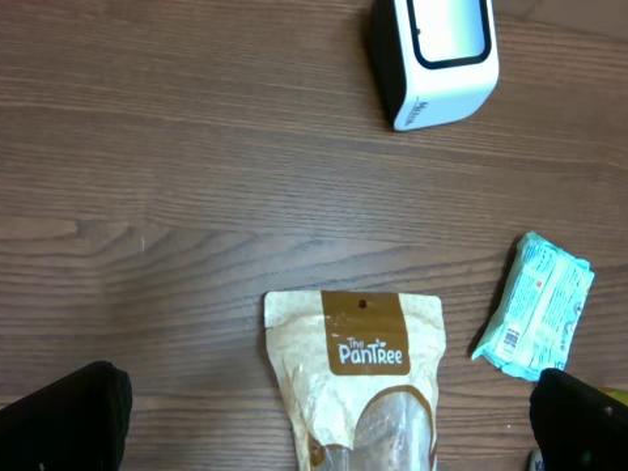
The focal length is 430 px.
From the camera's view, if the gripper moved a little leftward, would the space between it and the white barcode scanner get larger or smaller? Larger.
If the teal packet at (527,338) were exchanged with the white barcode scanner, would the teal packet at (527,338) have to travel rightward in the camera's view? No.
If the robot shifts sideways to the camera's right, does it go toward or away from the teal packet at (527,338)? Toward.
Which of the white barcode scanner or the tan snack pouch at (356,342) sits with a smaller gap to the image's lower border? The tan snack pouch.
